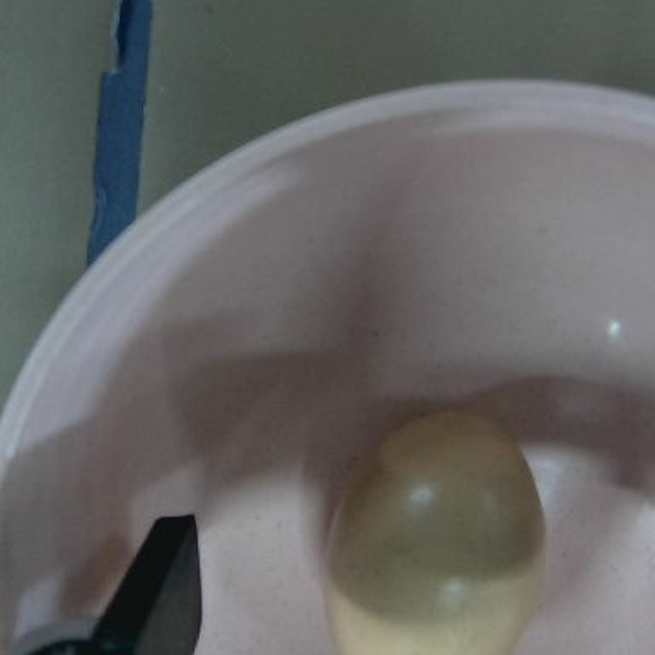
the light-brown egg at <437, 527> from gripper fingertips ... 1.5 cm
